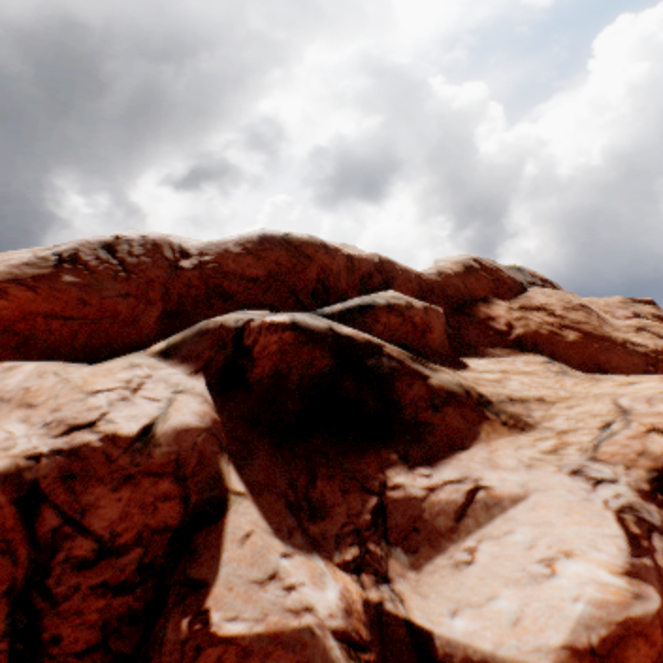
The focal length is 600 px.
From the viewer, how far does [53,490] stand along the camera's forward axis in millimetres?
14877

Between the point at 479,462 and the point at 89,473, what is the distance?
10.5m

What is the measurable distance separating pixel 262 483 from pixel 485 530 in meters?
5.82

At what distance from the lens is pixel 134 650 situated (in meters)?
14.5

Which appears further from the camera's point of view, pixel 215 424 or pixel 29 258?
pixel 29 258

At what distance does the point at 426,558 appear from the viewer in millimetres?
15935

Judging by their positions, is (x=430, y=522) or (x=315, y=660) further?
(x=430, y=522)

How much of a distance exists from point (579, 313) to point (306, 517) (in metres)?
22.8

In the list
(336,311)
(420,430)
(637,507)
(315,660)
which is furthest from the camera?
(336,311)

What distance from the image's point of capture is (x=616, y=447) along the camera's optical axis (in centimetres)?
1805

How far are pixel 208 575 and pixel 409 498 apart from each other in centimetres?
557

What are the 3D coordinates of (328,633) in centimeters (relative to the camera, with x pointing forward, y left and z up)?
(1277, 1, -567)

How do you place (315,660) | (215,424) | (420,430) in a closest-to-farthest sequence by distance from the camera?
1. (315,660)
2. (215,424)
3. (420,430)

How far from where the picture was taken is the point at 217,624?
12955mm

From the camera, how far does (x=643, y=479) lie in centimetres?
1674

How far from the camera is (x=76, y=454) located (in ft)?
51.2

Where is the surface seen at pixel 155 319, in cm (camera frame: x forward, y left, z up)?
(2506, 709, 62)

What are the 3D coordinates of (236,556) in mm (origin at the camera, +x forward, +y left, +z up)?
(14384, 2038, -4803)

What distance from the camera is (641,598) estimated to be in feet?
41.6

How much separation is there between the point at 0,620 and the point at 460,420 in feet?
42.6

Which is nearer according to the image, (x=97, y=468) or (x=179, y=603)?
(x=179, y=603)

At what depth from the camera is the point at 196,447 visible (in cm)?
1626

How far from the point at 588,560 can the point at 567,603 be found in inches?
52.8
